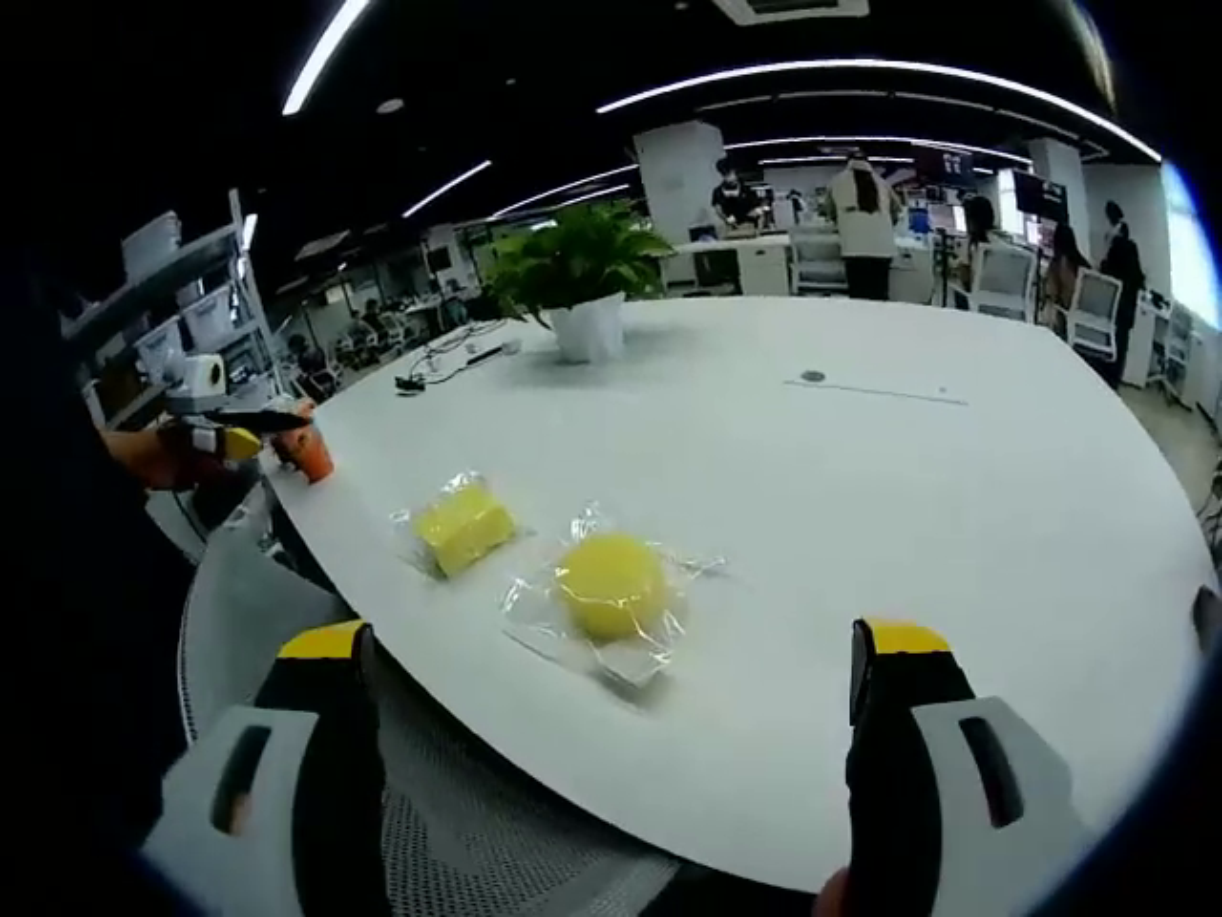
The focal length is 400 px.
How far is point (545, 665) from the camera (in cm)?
25.9
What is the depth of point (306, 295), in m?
4.555
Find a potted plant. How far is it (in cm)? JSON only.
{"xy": [575, 268], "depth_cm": 67.2}
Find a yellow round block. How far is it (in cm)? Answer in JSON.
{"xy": [613, 581], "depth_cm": 26.8}
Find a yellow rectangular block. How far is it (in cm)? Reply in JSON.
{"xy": [464, 524], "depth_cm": 36.2}
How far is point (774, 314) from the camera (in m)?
0.933
